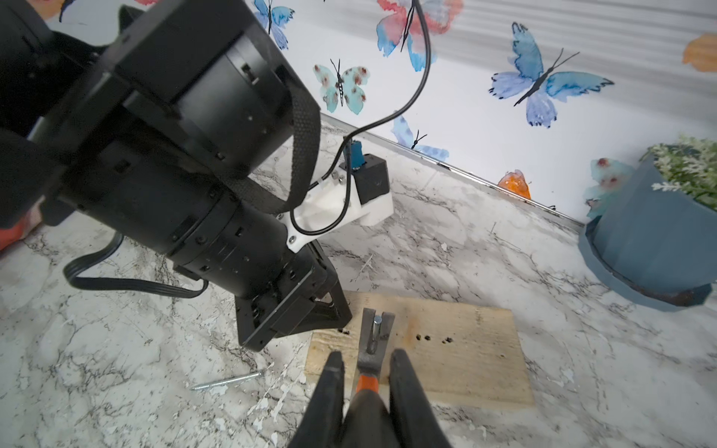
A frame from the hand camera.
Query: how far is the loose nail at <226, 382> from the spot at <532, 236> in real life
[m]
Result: Looks like 0.425 meters.
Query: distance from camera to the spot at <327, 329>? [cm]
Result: That's 23.0 centimeters.
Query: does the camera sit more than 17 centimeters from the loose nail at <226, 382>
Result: yes
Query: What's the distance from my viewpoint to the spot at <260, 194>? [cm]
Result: Somewhere near 14.4 centimeters.
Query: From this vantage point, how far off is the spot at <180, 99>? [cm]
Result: It's roughly 9.4 centimeters from the lens.
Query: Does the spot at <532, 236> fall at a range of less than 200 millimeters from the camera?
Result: no
